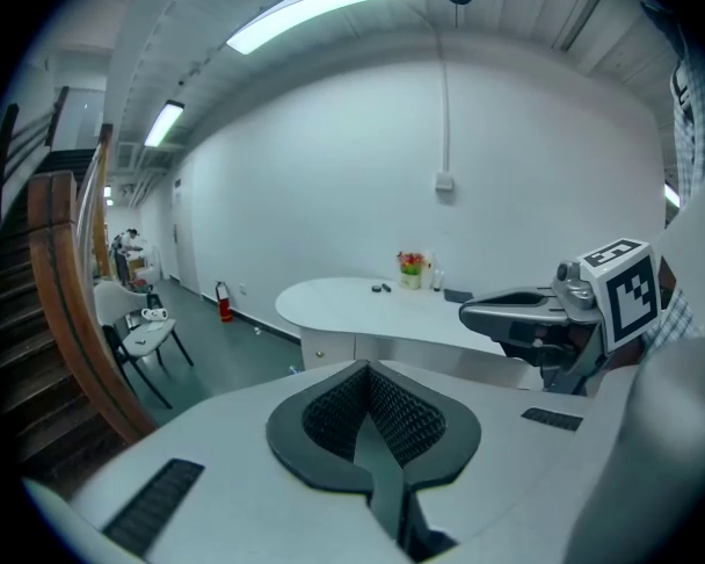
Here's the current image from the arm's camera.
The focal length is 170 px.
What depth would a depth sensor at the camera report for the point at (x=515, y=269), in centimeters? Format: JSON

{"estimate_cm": 71.2}

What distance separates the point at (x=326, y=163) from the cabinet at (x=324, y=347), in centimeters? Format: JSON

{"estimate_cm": 106.7}

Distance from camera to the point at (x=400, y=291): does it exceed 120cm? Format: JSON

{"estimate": false}

